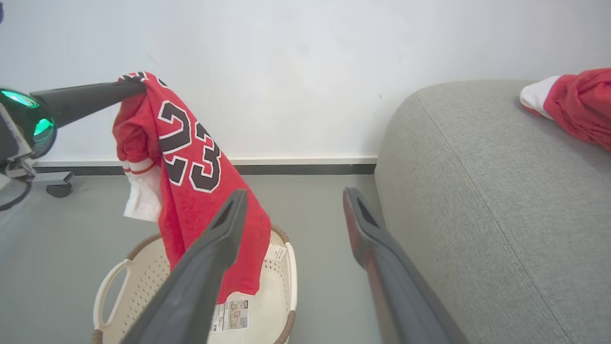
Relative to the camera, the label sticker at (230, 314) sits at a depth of 47 centimeters.
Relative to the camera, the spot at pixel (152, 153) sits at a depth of 22 centimeters.
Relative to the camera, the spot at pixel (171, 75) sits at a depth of 58 centimeters.
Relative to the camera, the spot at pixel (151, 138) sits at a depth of 21 centimeters.
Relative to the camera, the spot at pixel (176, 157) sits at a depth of 22 centimeters.
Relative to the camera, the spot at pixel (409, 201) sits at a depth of 38 centimeters.
